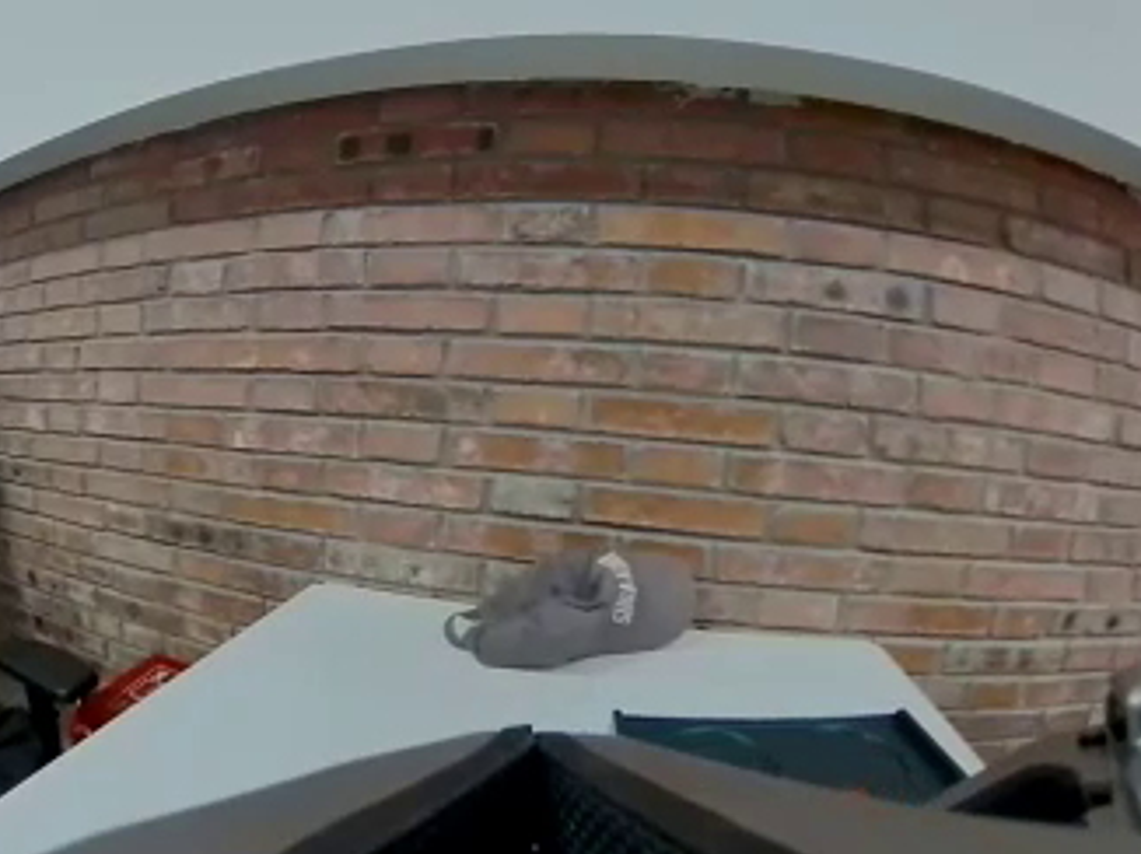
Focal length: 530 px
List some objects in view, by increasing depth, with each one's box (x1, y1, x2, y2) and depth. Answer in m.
- gray baseball cap: [444, 550, 693, 668], 0.543 m
- red object: [66, 654, 189, 746], 0.719 m

